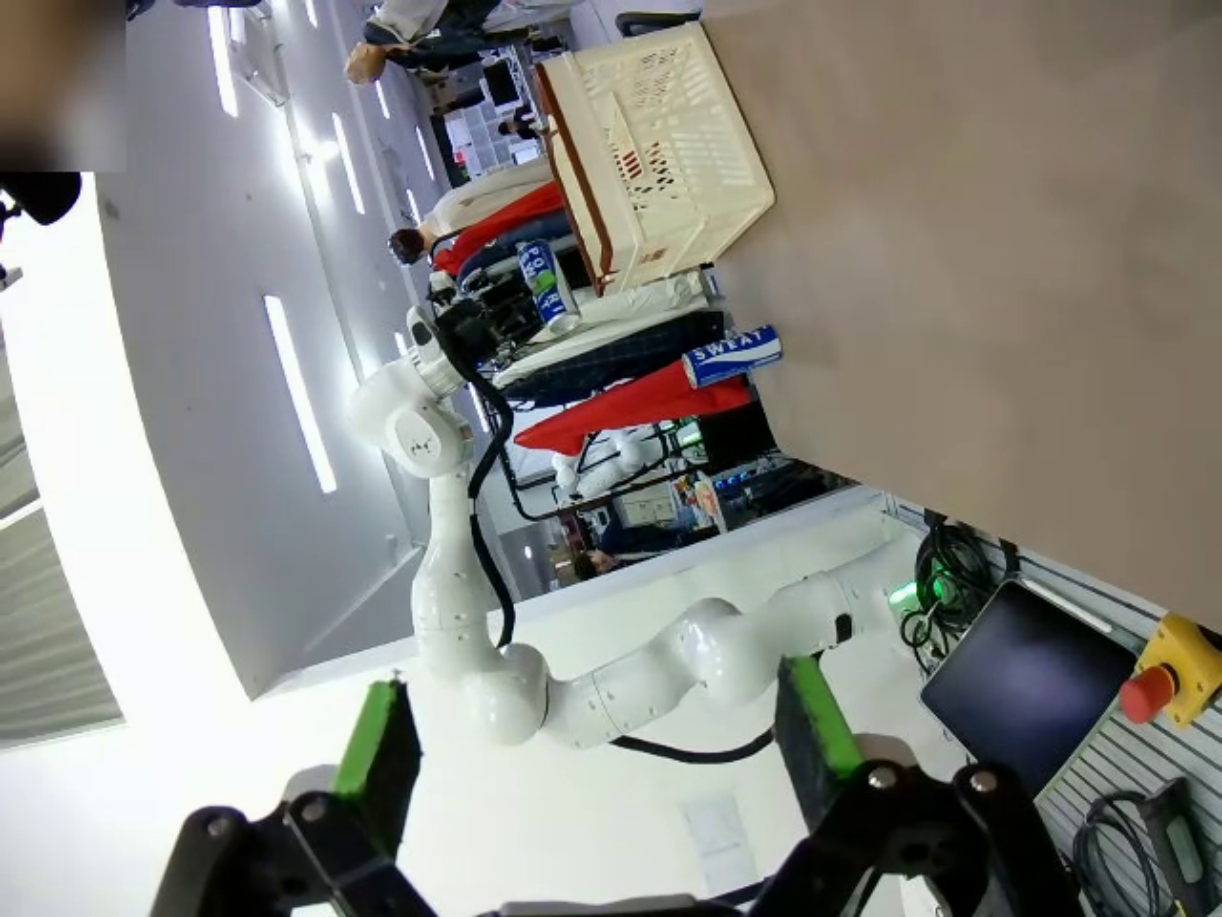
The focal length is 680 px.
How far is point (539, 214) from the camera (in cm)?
204.9
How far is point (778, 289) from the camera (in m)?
0.838
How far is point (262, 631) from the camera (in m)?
2.361
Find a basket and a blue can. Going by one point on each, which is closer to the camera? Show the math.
Basket: pixel (659, 134), depth: about 70.1 cm
Blue can: pixel (736, 356), depth: about 91.4 cm
Compare the depths: 70.1 < 91.4
Closer to the camera: basket
